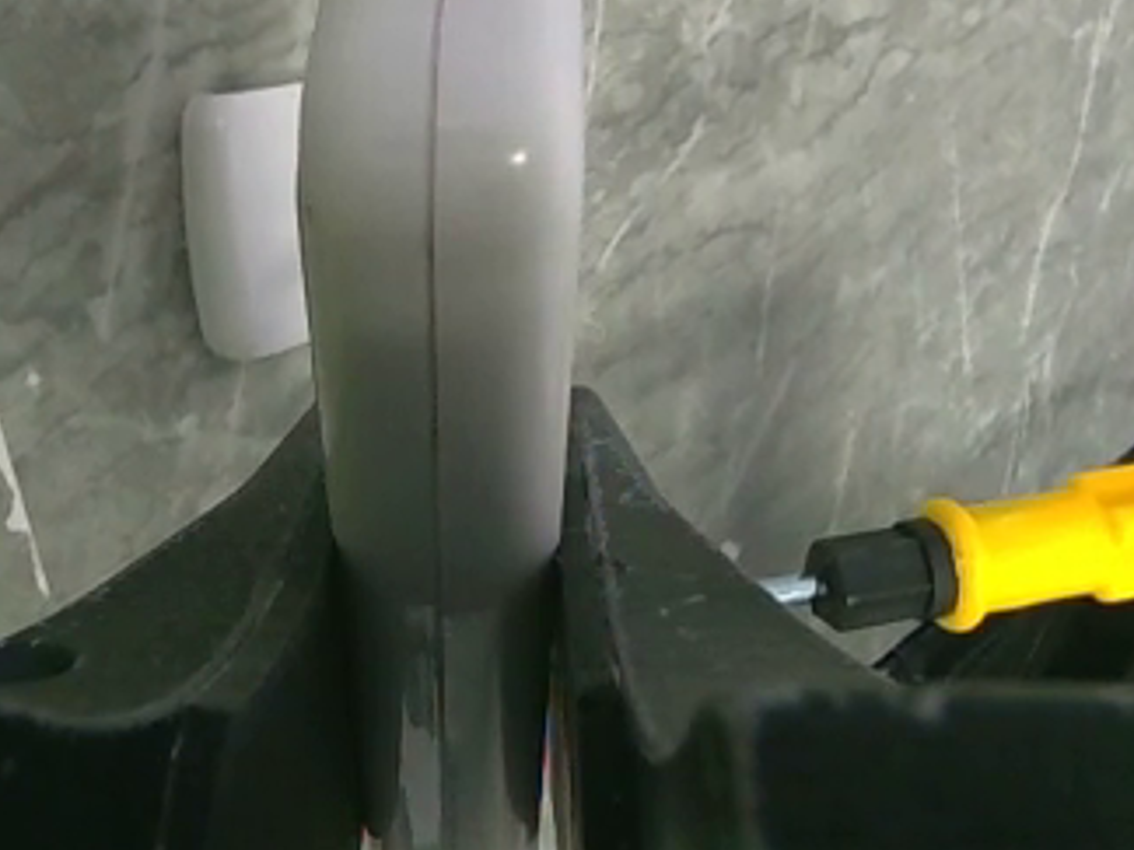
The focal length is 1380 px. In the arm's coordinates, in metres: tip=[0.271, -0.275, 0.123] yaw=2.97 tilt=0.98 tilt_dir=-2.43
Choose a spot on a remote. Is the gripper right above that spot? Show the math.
Remote: pixel (439, 243)
Going straight down, the gripper lands at: (50, 266)
Error right in the image ~ -0.044 m, ignoring height (the point only appears right of the landing spot because of the viewpoint)
Error up in the image ~ 0.031 m
Image right, in the arm's axes = (cos(yaw), sin(yaw)) = (cos(2.97), sin(2.97)) = (-0.985, 0.171)
Image up, in the arm's axes = (-sin(yaw), cos(yaw)) = (-0.171, -0.985)
Move = error right * image right + error up * image up = -0.044 * (-0.985, 0.171) + 0.031 * (-0.171, -0.985) = (0.038, -0.038) m
New position = tip + move = (0.271, -0.275) + (0.038, -0.038) = (0.309, -0.313) m
Distance to move = sqrt(0.038**2 + (-0.038)**2) = 0.054 m
Lined up (within 0.02 m)? 0.054 >= 0.02, so no
